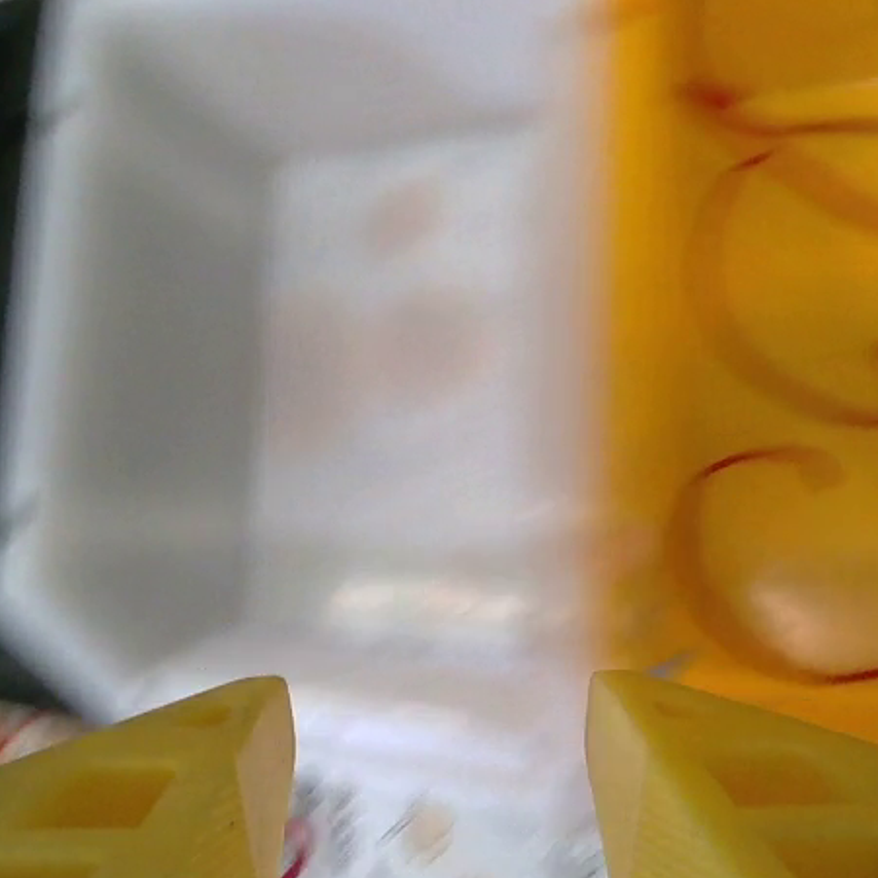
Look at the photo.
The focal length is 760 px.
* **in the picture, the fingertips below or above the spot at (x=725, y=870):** above
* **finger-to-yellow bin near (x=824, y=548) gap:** 0.119 m
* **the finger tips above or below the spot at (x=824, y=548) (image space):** below
